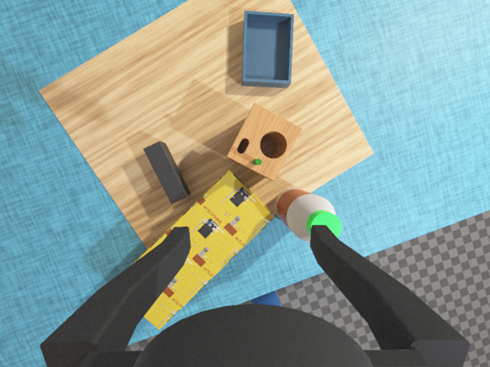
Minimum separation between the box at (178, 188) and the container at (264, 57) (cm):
12.9cm
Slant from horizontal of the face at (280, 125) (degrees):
0 degrees
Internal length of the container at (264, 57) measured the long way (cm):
7.9cm
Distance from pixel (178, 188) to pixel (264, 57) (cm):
20.8cm
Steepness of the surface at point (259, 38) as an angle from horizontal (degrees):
0 degrees
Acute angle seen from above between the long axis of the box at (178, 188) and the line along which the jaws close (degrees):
66 degrees
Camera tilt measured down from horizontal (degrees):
84 degrees
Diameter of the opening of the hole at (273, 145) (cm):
3.0cm
